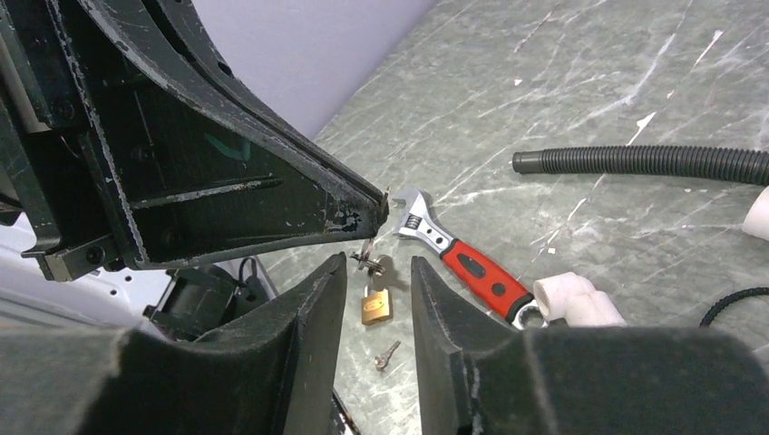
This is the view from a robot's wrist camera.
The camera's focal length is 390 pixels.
If this photo were rotated a quarter turn anticlockwise, which part would the white elbow fitting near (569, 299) end up in, bottom or top?
Answer:
top
In an unaltered print of this photo, which half, left or right, should you tell a friend to check for the white elbow fitting?
Answer:
right
